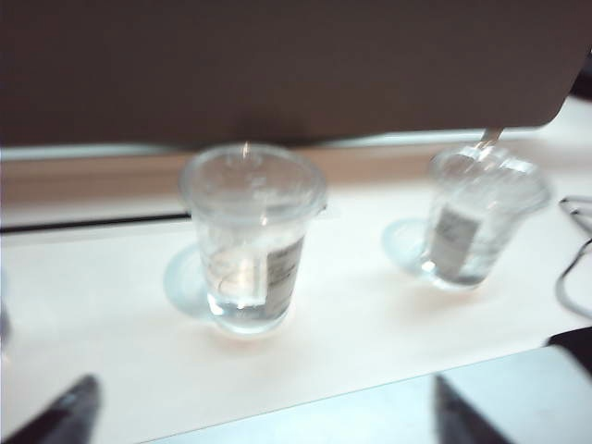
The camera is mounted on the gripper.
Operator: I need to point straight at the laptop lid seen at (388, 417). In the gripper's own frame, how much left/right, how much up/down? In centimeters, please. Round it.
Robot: right by 6 centimeters; down by 15 centimeters
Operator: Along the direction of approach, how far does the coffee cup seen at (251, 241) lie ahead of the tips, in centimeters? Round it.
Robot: approx. 15 centimeters
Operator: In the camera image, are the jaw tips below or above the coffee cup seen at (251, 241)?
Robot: below
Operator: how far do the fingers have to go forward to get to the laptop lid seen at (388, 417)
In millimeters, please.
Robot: approx. 103 millimeters
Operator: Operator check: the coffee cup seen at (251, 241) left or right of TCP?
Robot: left
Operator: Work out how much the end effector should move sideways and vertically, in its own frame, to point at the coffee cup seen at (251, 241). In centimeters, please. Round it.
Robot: left by 2 centimeters; down by 5 centimeters
